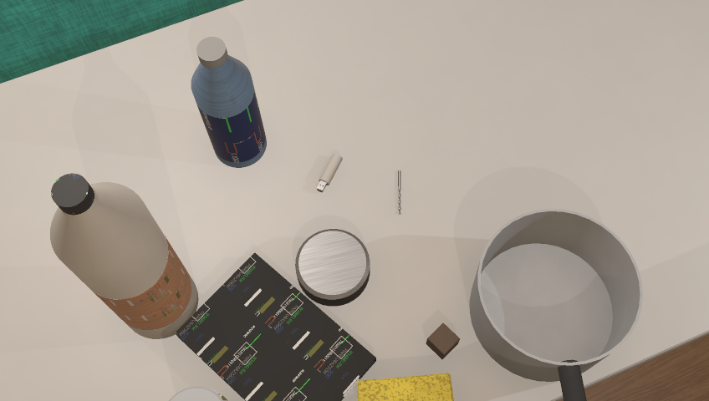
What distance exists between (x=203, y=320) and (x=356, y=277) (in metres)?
0.178

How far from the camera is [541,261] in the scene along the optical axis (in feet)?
3.085

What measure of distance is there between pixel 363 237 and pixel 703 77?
494mm

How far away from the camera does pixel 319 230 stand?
0.964 m

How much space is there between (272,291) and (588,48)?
527 mm

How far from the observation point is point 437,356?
0.901 meters

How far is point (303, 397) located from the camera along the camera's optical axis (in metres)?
0.867

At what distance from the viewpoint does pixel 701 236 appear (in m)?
0.955

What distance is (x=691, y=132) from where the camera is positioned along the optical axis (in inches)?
39.81

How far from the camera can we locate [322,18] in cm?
108.9

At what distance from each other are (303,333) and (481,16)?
49.7 cm

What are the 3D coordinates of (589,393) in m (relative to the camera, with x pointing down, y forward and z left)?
(0.387, 1.615, -0.472)

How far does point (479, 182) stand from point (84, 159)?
1.619 ft

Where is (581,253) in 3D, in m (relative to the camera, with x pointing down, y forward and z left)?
(0.062, 0.933, -0.263)

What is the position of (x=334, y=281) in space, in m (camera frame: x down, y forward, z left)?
(0.090, 0.902, 0.023)

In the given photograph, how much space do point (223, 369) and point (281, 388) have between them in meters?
0.067

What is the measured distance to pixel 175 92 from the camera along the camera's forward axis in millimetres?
1045

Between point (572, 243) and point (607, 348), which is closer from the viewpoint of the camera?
point (607, 348)

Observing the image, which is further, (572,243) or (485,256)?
(572,243)

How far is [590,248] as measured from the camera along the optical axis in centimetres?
91.0
